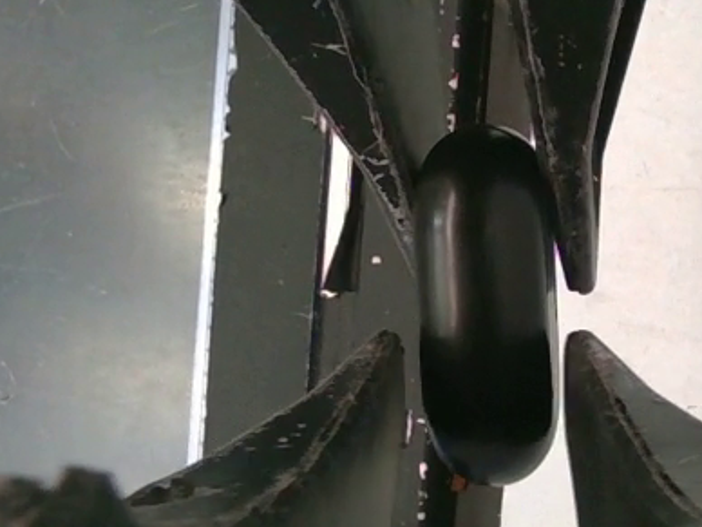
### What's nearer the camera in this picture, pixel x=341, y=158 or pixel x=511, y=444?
Pixel x=511, y=444 is closest.

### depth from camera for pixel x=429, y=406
Roughly 13.6 cm from the viewpoint.

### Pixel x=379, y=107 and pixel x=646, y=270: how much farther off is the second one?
Something like 14.9 cm.

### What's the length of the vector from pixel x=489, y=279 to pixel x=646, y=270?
It comes to 17.6 cm.

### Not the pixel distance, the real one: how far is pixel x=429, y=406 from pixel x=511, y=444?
About 1.6 cm, straight-line.

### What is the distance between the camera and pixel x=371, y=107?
The depth is 13.2 cm.

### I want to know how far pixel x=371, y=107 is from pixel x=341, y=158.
~22.1 cm

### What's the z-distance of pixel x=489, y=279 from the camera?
I'd say 13.0 cm.

